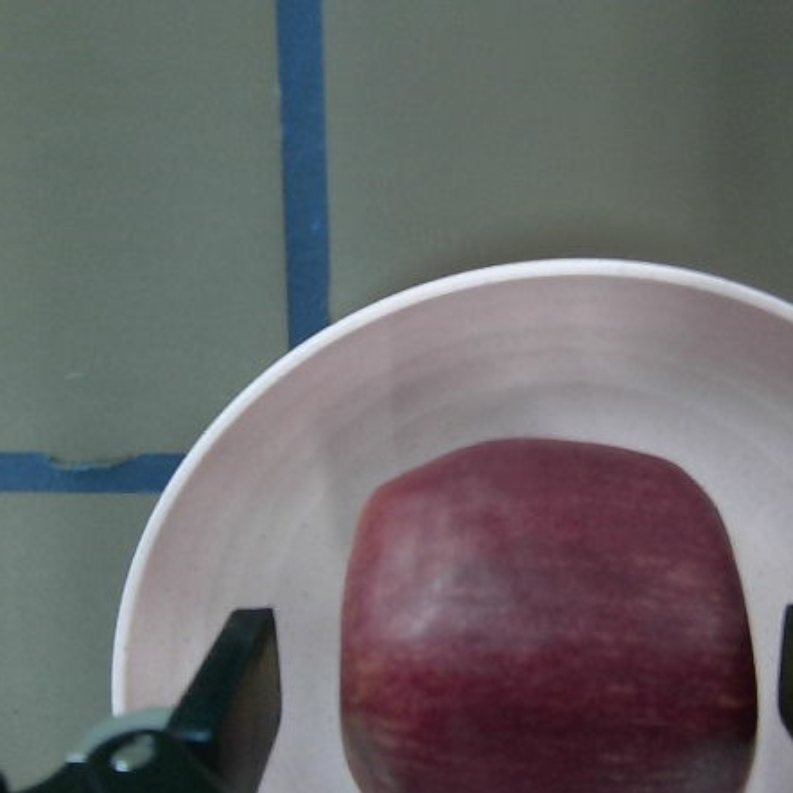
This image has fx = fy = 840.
The distance separating the plate @ <596, 343> from the fingertips is 6.2 cm.
Measured from the camera, the apple @ <553, 646> is 12.0 cm away.
